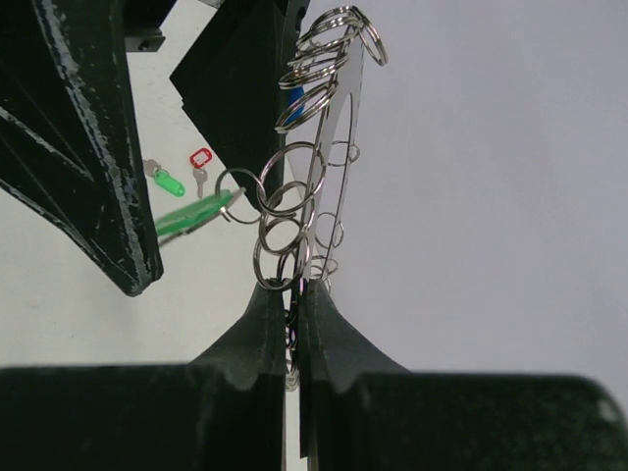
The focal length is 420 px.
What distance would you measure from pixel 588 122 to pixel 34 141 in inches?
22.62

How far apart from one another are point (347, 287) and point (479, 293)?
0.723 feet

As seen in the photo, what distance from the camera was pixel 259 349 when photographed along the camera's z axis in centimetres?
8.5

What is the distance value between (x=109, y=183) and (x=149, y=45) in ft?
0.322

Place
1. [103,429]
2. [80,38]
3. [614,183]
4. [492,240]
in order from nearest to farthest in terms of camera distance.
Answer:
[103,429], [80,38], [614,183], [492,240]

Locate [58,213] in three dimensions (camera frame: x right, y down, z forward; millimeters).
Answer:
(-77, -7, 123)

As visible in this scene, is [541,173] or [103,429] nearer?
[103,429]

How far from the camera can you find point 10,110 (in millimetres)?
107

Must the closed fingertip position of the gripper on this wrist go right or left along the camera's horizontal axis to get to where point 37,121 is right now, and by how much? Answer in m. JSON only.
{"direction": "left", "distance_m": 0.066}

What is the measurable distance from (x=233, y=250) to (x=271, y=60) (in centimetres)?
48.8

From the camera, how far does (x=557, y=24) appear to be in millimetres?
532

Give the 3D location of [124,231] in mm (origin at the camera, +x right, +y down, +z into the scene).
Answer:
(-54, -1, 118)

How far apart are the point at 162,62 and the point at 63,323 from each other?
0.428m

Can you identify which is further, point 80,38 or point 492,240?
point 492,240

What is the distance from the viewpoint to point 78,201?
119 mm

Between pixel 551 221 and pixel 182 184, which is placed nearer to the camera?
pixel 551 221

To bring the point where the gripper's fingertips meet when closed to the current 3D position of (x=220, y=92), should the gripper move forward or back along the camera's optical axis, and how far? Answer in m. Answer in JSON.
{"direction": "forward", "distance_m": 0.026}

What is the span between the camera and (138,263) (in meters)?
0.124

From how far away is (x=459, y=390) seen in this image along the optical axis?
0.033 metres

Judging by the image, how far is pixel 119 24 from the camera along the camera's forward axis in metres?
0.099

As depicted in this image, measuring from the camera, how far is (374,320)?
0.704 meters

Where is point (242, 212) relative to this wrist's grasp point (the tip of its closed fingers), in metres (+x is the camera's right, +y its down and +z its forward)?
(-0.107, -0.056, 0.523)

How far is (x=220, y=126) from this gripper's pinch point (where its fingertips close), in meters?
0.080

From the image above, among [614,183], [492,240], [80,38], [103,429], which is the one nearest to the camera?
[103,429]

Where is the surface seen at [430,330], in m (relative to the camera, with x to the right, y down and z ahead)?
(0.174, 0.143, 0.644)

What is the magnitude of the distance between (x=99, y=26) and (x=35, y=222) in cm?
42.2

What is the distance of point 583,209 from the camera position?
51.6 centimetres
